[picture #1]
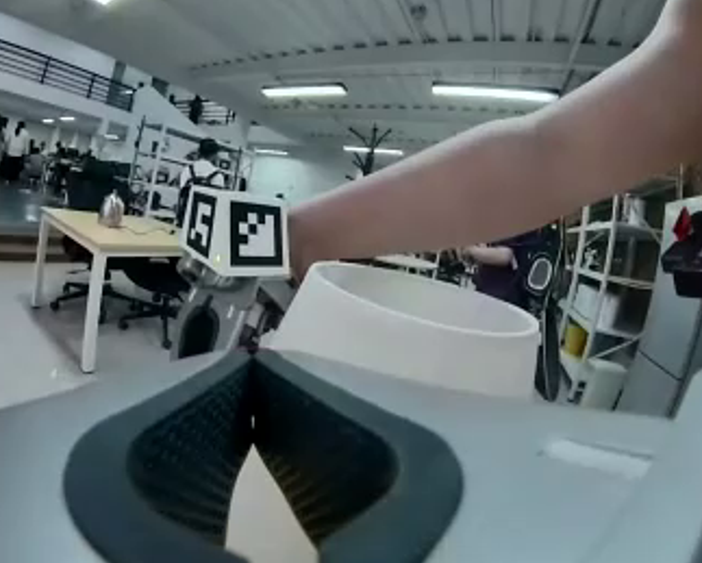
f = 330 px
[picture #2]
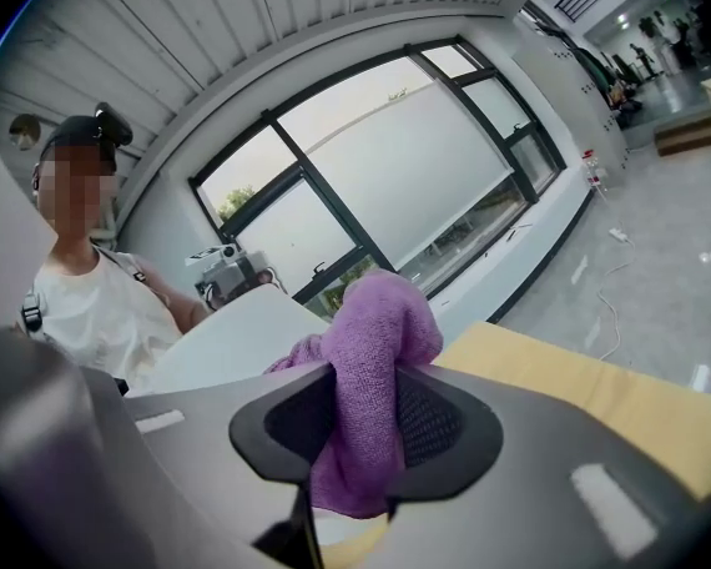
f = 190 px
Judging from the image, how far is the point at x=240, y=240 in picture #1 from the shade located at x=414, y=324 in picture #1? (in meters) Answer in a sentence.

Measured in 3D, the distance from the point at x=240, y=240 in picture #1 to the shade located at x=414, y=324 in picture #1 is 0.15m.

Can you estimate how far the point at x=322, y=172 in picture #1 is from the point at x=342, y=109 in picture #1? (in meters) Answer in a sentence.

The point at x=322, y=172 in picture #1 lies at a distance from the point at x=342, y=109 in picture #1 of about 1.05m.

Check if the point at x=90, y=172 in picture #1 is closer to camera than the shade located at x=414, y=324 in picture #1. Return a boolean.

False

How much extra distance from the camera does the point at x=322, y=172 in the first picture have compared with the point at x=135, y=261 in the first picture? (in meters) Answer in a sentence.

The range offset of the point at x=322, y=172 in the first picture beyond the point at x=135, y=261 in the first picture is 3.09m.

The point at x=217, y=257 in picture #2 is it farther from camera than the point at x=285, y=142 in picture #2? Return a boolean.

False

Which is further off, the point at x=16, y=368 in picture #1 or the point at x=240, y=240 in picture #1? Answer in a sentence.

As for the point at x=16, y=368 in picture #1 and the point at x=240, y=240 in picture #1, the farther away is the point at x=16, y=368 in picture #1.

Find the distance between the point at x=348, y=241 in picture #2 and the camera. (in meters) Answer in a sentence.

The depth of the point at x=348, y=241 in picture #2 is 1.47m.

